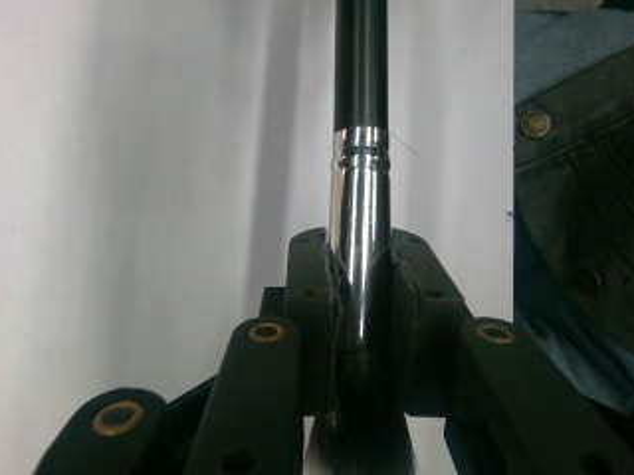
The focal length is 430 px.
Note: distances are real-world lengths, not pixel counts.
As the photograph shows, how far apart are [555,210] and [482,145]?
0.12 m

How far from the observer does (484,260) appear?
0.523 feet

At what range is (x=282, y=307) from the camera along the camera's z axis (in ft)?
0.28

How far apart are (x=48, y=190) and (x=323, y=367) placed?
14.0cm

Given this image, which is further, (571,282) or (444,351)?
(571,282)

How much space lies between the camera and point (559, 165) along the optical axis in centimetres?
25.5

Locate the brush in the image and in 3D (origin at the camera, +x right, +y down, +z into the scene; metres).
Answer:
(359,187), at (0.010, -0.011, 0.097)

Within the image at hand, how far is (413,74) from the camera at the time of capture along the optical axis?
16.7 cm

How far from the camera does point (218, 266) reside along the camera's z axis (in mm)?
160

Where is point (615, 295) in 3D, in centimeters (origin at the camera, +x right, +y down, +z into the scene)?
(15.7, 3.1, 22.4)

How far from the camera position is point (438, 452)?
0.15 metres

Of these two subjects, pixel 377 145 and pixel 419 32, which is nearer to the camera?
pixel 377 145

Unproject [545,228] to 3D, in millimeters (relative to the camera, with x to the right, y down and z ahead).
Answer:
(139, -5, 261)

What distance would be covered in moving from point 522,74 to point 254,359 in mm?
267

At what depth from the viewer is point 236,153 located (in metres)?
0.16

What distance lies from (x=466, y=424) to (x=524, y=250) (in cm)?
23.9

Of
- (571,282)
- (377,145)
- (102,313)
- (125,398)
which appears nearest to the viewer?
(125,398)

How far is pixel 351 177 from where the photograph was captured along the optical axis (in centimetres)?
9.8
